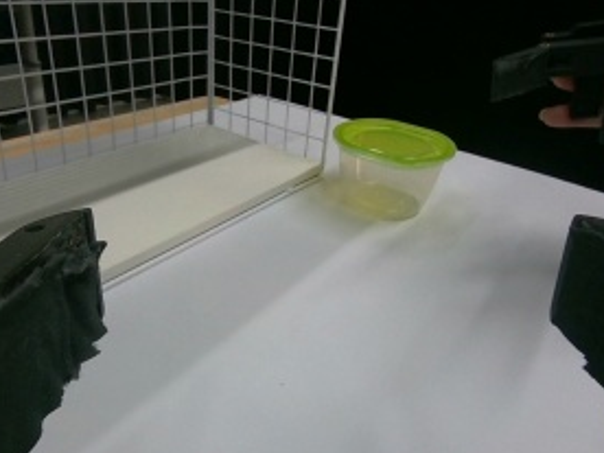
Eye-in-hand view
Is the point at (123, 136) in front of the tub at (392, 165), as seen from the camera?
no

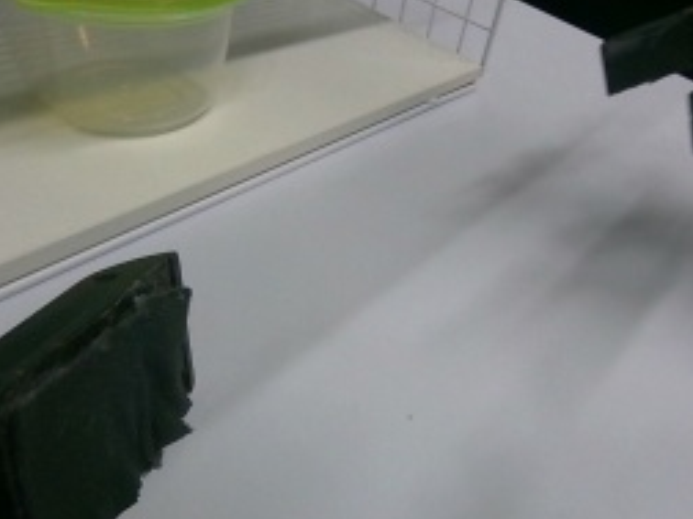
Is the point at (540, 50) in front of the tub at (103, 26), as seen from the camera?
no

